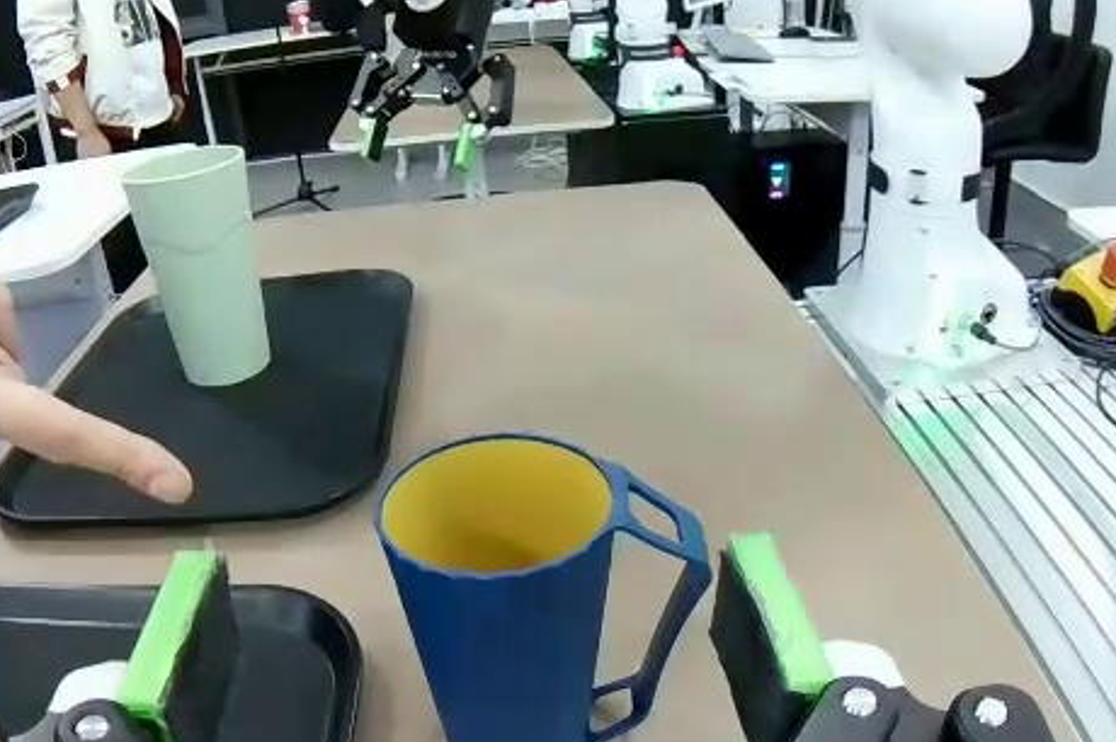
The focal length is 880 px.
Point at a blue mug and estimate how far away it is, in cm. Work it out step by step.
Position in the image: (500, 527)
Edges: (413, 639), (703, 542)
Apparent span = sqrt((703 - 413)^2 + (639 - 542)^2) = 306 px
Physical span: about 10.0 cm
Depth = focal length * physical span / apparent span = 880 * 10.0 / 306 = 28.8 cm
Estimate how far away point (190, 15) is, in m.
4.465
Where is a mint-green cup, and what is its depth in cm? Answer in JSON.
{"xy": [188, 197], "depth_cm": 54.6}
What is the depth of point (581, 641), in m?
0.269
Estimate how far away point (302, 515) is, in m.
0.462
